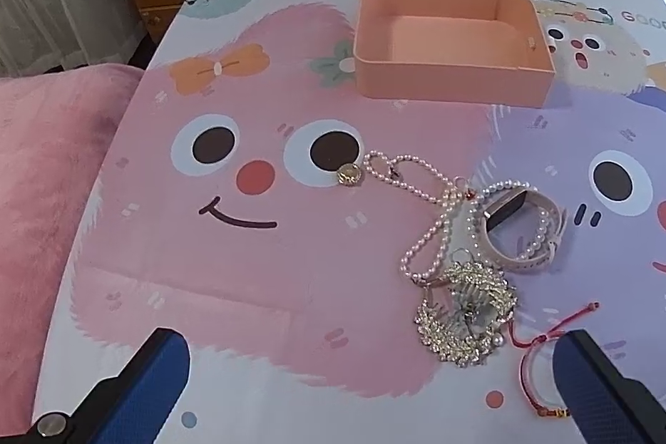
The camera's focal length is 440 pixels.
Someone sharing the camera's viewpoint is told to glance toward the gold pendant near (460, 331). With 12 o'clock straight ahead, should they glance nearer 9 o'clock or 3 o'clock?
3 o'clock
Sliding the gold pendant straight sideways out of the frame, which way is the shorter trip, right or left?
Right
